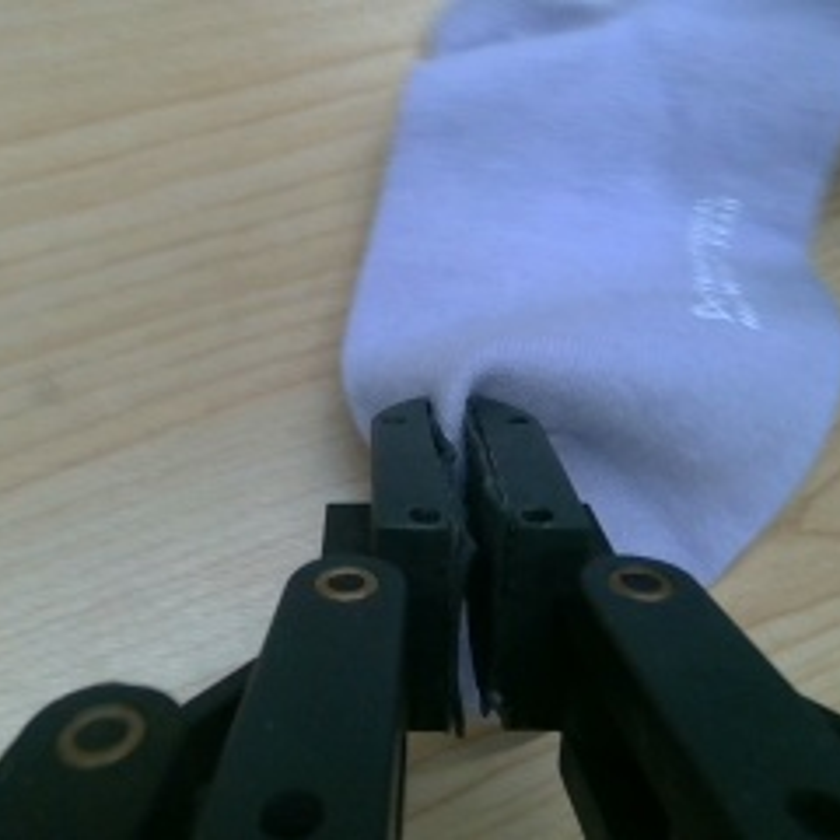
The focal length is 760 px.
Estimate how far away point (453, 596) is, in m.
0.079
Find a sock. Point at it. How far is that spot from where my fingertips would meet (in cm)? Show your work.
Where the fingertips would meet: pixel (436, 470), depth ≈ 11.4 cm
Sock: pixel (589, 288), depth ≈ 13.2 cm
Forward = object depth − fingertip depth = 13.2 − 11.4 = 1.8 cm
Right of the fingertips ≈ 2.8 cm
Down from the fingertips ≈ -3.0 cm
Straight-line distance = √(forward² + right² + down²) = √(1.8² + 2.8² + (-3.0)²) = 4.5 cm
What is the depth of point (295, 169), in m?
0.160
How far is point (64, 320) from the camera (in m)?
0.141
